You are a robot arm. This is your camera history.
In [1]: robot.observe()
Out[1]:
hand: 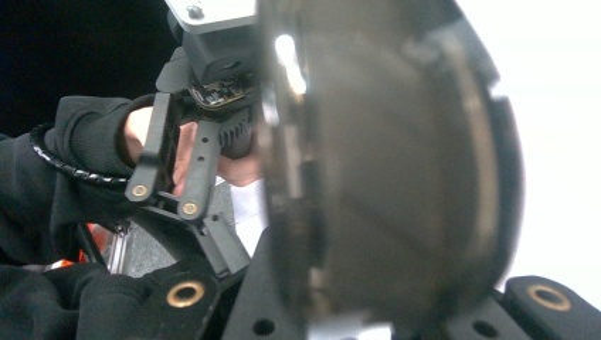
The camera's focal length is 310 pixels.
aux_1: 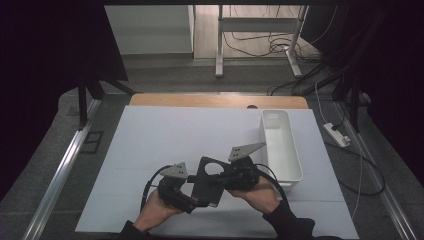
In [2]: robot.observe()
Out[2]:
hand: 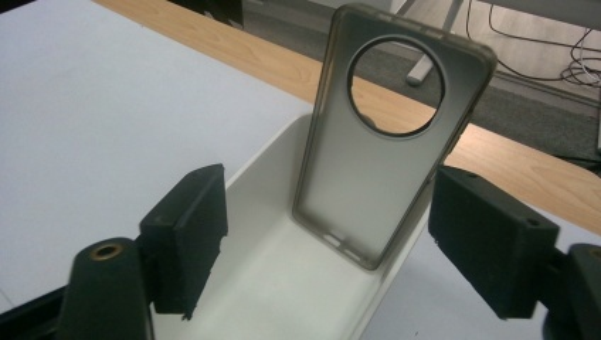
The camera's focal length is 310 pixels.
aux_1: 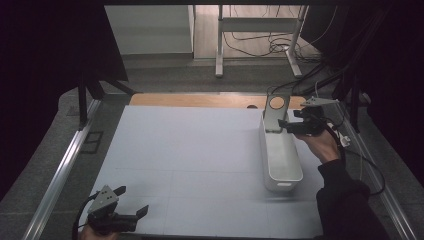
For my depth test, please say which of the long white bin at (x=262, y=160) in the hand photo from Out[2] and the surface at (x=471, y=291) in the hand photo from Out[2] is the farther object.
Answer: the surface at (x=471, y=291) in the hand photo from Out[2]
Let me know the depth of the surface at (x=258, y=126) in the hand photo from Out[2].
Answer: 32.6 cm
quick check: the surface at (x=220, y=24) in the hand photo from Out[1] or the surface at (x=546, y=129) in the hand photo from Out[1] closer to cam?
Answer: the surface at (x=220, y=24) in the hand photo from Out[1]
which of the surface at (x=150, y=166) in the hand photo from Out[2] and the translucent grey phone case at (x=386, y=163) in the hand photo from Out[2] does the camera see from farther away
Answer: the surface at (x=150, y=166) in the hand photo from Out[2]
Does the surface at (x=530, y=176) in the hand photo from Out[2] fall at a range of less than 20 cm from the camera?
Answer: nope
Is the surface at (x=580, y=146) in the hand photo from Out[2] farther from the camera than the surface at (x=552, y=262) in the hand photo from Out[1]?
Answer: yep
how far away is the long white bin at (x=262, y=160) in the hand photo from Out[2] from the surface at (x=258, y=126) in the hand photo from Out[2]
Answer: 14.8 cm
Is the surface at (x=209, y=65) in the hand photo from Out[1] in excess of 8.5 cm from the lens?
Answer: yep
